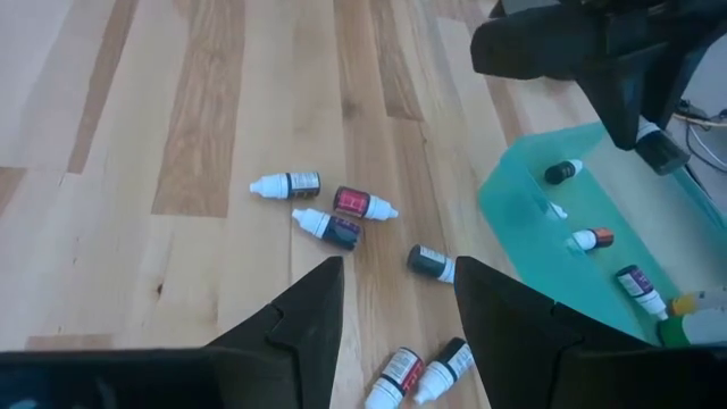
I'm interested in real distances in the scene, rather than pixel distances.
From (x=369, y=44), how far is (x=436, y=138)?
0.424 ft

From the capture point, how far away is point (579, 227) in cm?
35.2

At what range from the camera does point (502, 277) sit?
0.088 metres

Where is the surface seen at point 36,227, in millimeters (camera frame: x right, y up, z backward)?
(-190, -12, -212)

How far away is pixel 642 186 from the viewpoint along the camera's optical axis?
37.3cm

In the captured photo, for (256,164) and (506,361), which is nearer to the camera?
(506,361)

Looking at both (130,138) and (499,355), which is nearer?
(499,355)

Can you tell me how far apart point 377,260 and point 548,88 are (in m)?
0.346

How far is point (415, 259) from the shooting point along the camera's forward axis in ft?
0.858

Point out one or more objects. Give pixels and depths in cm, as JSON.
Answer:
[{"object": "worktop", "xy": [170, 170], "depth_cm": 25.4}]

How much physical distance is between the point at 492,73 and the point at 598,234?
0.206 metres

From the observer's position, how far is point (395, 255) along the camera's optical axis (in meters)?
0.277

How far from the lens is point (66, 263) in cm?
20.8

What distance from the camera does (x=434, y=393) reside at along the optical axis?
222 mm

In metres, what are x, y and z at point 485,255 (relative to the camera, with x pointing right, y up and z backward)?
(0.099, -0.040, -0.303)

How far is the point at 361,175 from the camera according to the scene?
0.992 feet

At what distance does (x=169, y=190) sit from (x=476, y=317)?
22.7 centimetres

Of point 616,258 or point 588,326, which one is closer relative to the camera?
point 588,326
